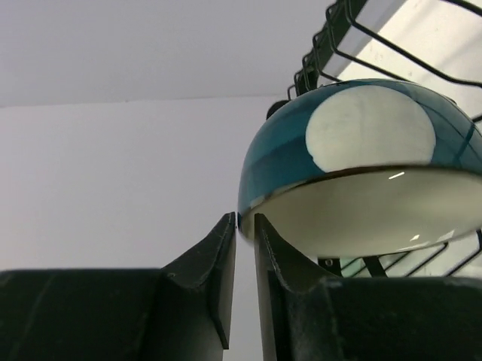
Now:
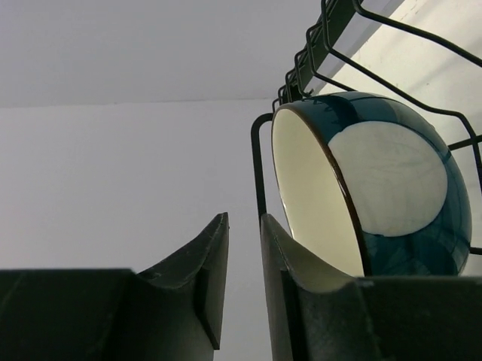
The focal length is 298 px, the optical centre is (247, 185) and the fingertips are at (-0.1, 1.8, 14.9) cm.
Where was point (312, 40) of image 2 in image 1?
[331, 18]
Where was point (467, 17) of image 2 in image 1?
out of view
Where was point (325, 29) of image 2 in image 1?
[347, 3]
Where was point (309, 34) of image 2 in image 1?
[329, 11]
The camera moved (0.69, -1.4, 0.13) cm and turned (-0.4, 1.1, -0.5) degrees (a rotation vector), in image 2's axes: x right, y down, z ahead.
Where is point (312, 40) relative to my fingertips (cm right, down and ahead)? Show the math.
Same point in image 1: (331, 18)
Lens distortion: small
With the camera's turn undone = (331, 18) rotated by (0.4, -1.1, 0.5) degrees = (327, 17)
Parallax in y = 17 - 40 = -23 px
Pixels from centre = 17 - 185 = -168 px
Depth = (focal length * move down - pixels from centre * move ahead) / parallax = (298 * (-1.4) - (-168) * 0.13) / (-23) = (-417.2 - (-21.84)) / (-23) = -395.36 / (-23) = 17.2 cm
Right of the camera = (x - centre x) * depth / focal length = (312 - 247) * 17.2 / 298 = 3.8 cm
Down from the camera = (y - centre y) * depth / focal length = (40 - 185) * 17.2 / 298 = -8.4 cm
From the fingertips = (right, down, depth) - fingertips = (3.8, -8.4, 17.2) - (-0.1, 1.8, 14.9) = (3.9, -10.2, 2.3) cm
Between the fingers? no
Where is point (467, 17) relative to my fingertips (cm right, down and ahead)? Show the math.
Same point in image 1: out of view, so can't triangulate
Depth ~ 21.1 cm
Right of the camera ~ 15.8 cm
Down from the camera ~ -12.1 cm
From the fingertips = (right, down, depth) - fingertips = (15.8, -12.1, 21.1) - (-0.1, 1.8, 14.9) = (15.9, -13.9, 6.2) cm
Between the fingers? no
